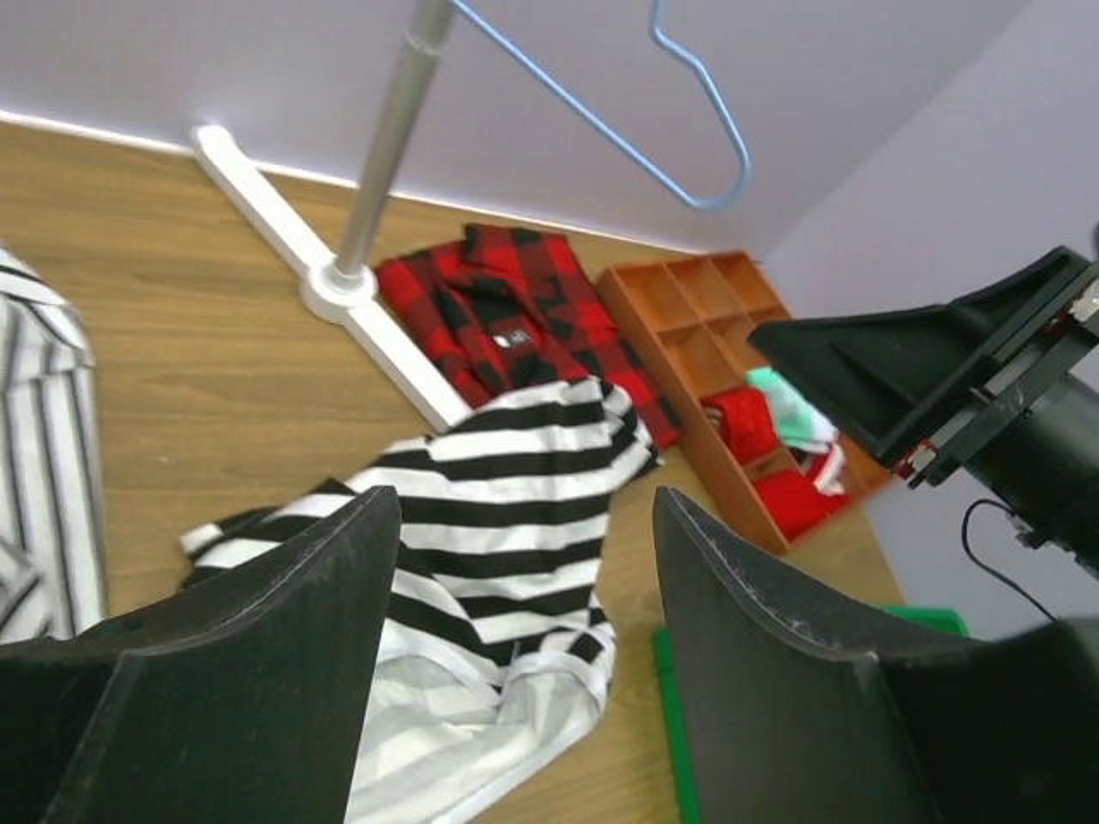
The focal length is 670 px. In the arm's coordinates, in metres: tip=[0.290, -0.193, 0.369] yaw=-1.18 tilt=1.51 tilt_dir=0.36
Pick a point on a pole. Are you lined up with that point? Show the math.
Pole: at (418, 60)
Where the gripper would land if lowered straight down: (266, 751)
Error right in the picture ≈ -0.036 m (measured in the arm's xy plane; from this camera angle, the point appears right of the landing spot)
Error up in the picture ≈ 0.333 m
Picture right, in the arm's axes = (cos(yaw), sin(yaw)) = (cos(-1.18), sin(-1.18)) = (0.381, -0.925)
Picture up, in the arm's axes = (-sin(yaw), cos(yaw)) = (0.925, 0.381)
Move = error right * picture right + error up * picture up = -0.036 * (0.381, -0.925) + 0.333 * (0.925, 0.381) = (0.294, 0.160) m
Target = tip + move = (0.290, -0.193) + (0.294, 0.160) = (0.584, -0.033) m
Length of the move = sqrt(0.294^2 + 0.160^2) = 0.335 m
Lined up (within 0.02 m)? 0.335 >= 0.02, so no
